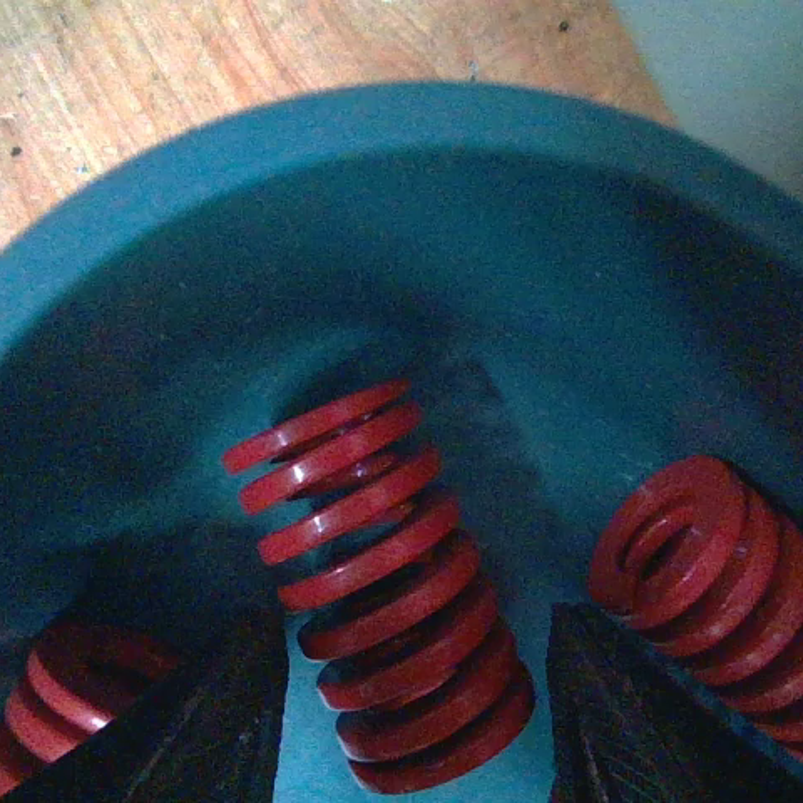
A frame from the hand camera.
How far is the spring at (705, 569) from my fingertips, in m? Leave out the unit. 0.042
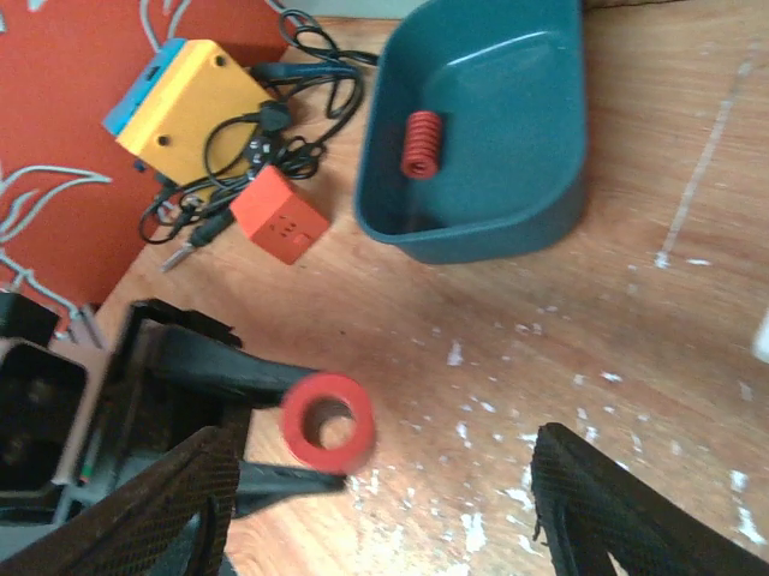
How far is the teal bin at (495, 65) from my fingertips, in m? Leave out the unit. 0.411
